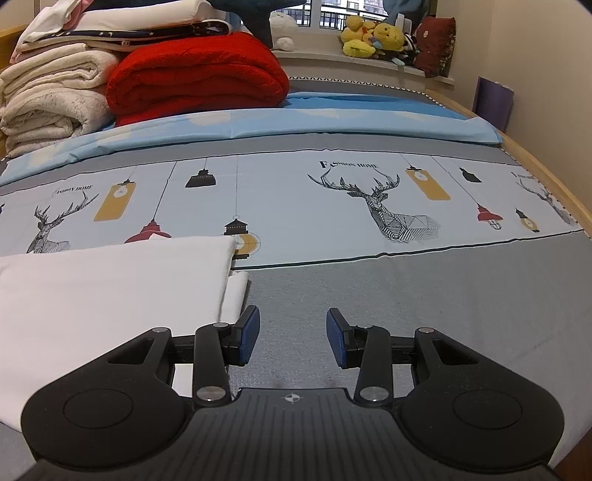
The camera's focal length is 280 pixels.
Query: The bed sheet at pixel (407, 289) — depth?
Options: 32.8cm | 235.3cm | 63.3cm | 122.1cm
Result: 32.8cm
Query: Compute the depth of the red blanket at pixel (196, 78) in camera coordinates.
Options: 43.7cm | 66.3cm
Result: 66.3cm
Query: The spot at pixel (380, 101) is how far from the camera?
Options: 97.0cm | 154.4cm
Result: 97.0cm
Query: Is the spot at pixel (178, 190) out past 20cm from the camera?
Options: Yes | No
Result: Yes
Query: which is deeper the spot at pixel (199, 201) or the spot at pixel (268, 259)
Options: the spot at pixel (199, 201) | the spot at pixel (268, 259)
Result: the spot at pixel (199, 201)
